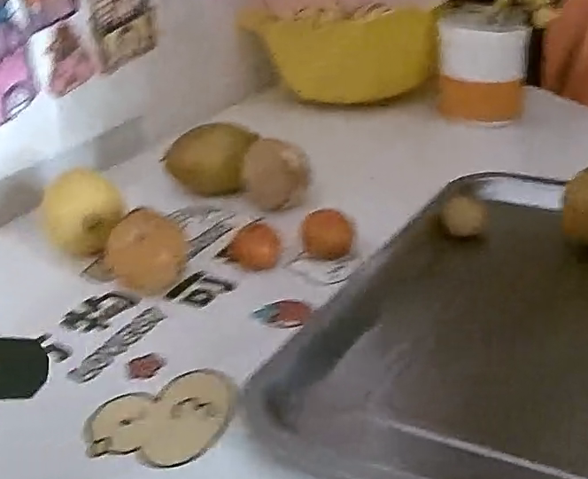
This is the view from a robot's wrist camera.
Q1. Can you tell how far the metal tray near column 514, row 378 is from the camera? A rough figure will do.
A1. 11 inches

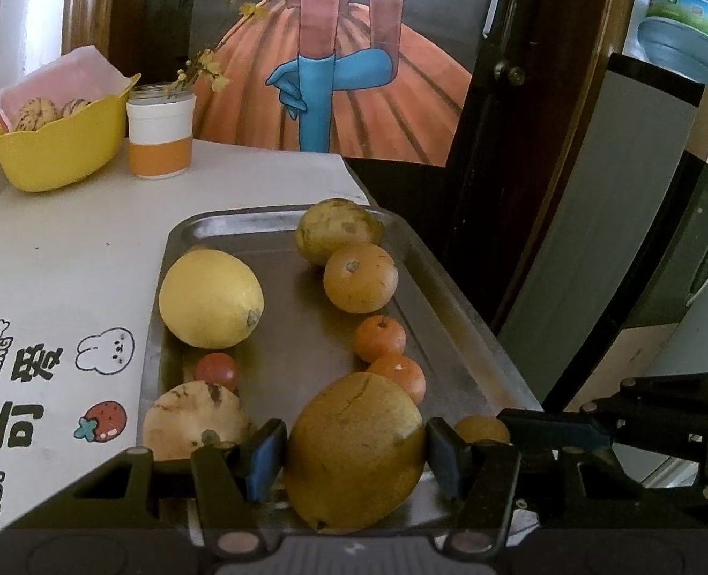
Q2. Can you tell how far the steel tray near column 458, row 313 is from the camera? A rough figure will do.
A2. 10 inches

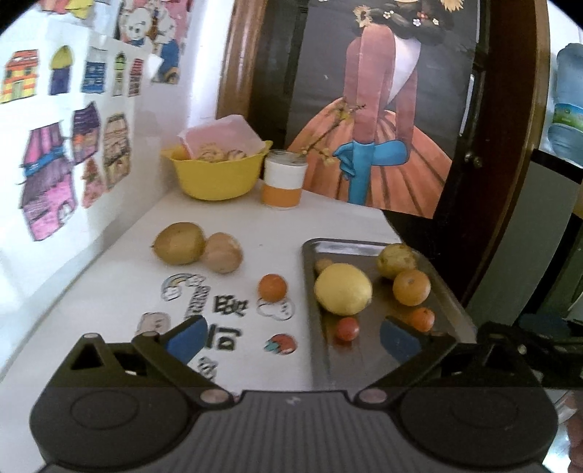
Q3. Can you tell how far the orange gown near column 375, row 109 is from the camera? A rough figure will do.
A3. 30 inches

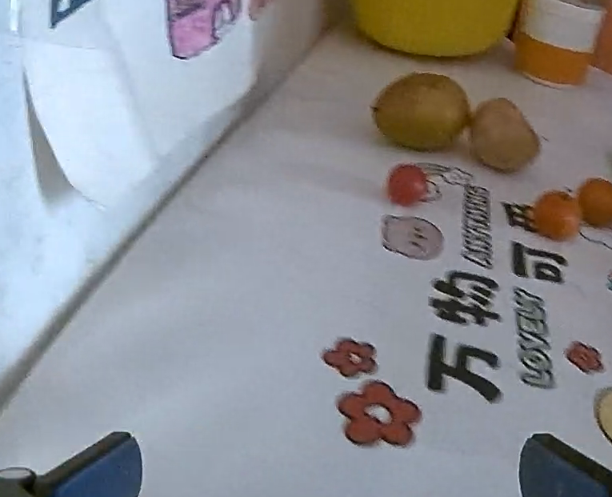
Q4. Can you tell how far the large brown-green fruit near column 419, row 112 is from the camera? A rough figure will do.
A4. 15 inches

